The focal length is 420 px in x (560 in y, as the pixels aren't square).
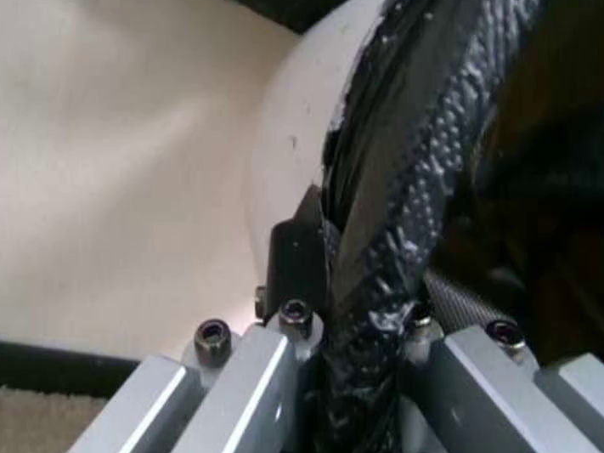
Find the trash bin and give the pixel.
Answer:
[310, 121]

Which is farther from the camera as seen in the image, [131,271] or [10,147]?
[131,271]

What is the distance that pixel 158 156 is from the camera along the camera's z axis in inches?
14.19

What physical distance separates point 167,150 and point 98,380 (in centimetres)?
25.7

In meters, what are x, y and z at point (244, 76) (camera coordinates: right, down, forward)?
(-0.049, -0.095, 0.345)

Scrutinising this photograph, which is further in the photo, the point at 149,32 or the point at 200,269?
the point at 200,269

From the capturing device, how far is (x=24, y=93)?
11.72 inches

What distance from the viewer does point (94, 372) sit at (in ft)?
1.57

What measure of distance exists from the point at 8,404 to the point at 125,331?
13.1cm

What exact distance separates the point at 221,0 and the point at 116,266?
229 mm

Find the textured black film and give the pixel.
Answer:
(413,178)

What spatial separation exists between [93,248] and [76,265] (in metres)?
0.02

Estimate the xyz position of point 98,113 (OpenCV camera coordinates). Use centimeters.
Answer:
(-16.3, -6.8, 32.3)

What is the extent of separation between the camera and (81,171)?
0.35 meters

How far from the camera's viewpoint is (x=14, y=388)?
448mm

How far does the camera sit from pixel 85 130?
328 mm

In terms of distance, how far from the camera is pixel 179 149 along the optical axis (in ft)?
1.19

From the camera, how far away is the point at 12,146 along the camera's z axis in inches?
12.46
